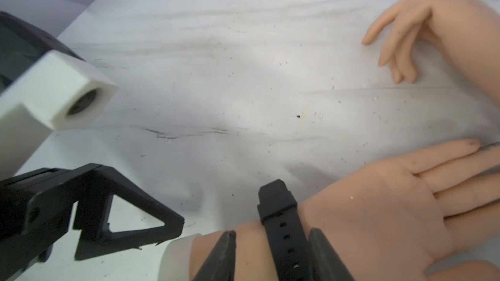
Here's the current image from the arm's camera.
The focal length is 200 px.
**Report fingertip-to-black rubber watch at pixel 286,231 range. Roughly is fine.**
roughly 23 mm

